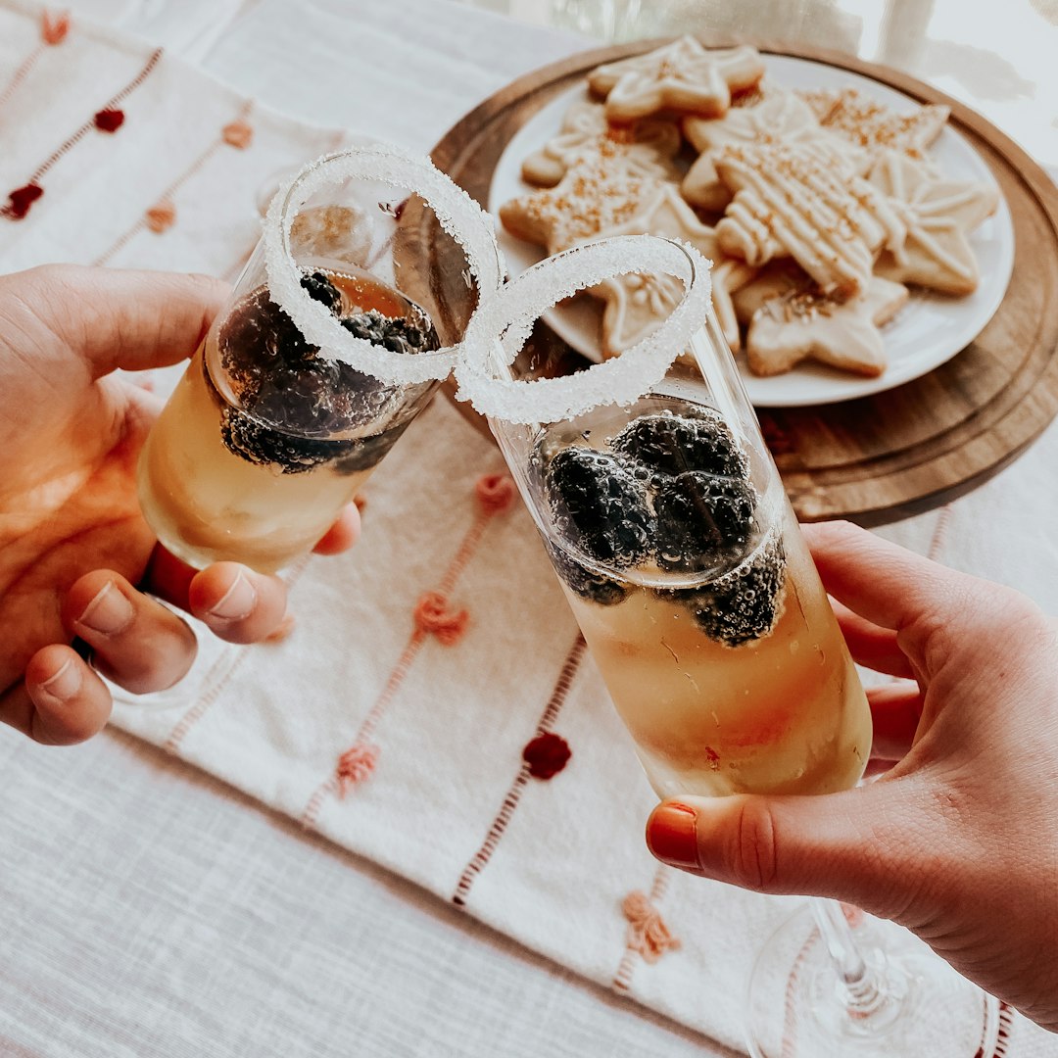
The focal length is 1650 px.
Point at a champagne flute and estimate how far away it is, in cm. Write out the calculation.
Pixel: (312, 364)
Edge pixels: (118, 698), (431, 166)
Span in the image = √((431 − 118)² + (698 − 166)²) = 617 px
Actual span ≈ 18.2 cm
Distance = focal length × actual span ÷ span in the image = 1650 × 18.2 ÷ 617 = 48.7 cm
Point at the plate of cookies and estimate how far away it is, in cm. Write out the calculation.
Pixel: (767, 211)
Edge pixels: (504, 147), (1008, 278)
Span in the image = √((1008 − 504)² + (278 − 147)²) = 521 px
Actual span ≈ 21.0 cm
Distance = focal length × actual span ÷ span in the image = 1650 × 21.0 ÷ 521 = 66.5 cm
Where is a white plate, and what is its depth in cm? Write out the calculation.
Pixel: (806, 381)
Edge pixels: (489, 195), (1001, 296)
Span in the image = √((1001 − 489)² + (296 − 195)²) = 522 px
Actual span ≈ 20.6 cm
Distance = focal length × actual span ÷ span in the image = 1650 × 20.6 ÷ 522 = 65.1 cm
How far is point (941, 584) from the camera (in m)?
0.509
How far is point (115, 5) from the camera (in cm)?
82.5
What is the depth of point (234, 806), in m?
0.598
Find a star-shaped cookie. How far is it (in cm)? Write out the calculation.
Pixel: (805, 213)
Edge pixels: (716, 170), (898, 242)
Span in the image = √((898 − 716)² + (242 − 170)²) = 196 px
Actual span ≈ 7.7 cm
Distance = focal length × actual span ÷ span in the image = 1650 × 7.7 ÷ 196 = 64.8 cm
